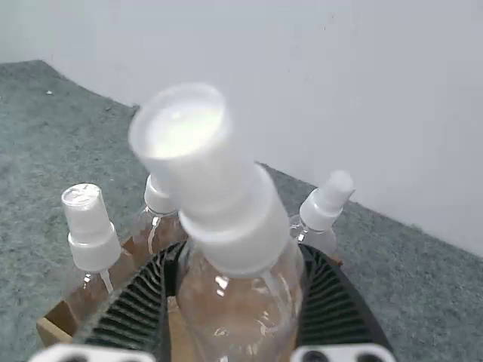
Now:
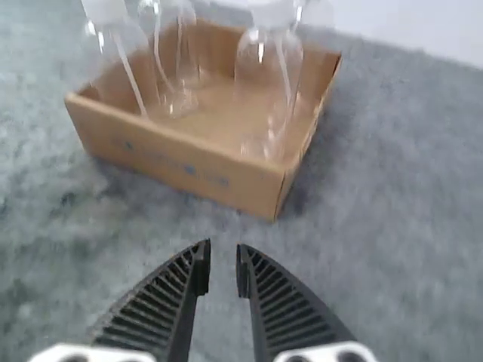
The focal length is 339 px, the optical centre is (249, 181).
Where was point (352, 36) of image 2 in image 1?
[349, 205]
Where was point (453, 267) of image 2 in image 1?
out of view
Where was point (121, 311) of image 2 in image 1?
on the gripper
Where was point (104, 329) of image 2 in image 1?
on the gripper
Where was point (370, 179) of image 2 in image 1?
out of view
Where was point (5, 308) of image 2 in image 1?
out of view
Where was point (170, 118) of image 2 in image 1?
hidden
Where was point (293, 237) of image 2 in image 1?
out of view
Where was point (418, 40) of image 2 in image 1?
[414, 221]
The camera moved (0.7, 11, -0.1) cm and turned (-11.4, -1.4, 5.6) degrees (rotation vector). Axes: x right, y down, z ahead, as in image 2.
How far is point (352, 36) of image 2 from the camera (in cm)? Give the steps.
Match in image 1: (349, 205)
Lens distortion: small
Corrected for the turn = (349, 205) rotated by (11.4, 1.4, -5.6) degrees = (358, 127)
Parallax in y = 127 - 36 = 91 px
Pixels from centre = 127 - 181 = -54 px
Depth = (focal length · move down - pixels from centre · move ahead) / parallax = (339 · 11 - (-54) · (-0.1)) / 91 = (3729 - 5.4) / 91 = 3723.6 / 91 = 40.9 cm
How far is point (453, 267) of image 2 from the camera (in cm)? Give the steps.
Match in image 1: out of view, so can't triangulate
Estimated depth ≈ 21.8 cm
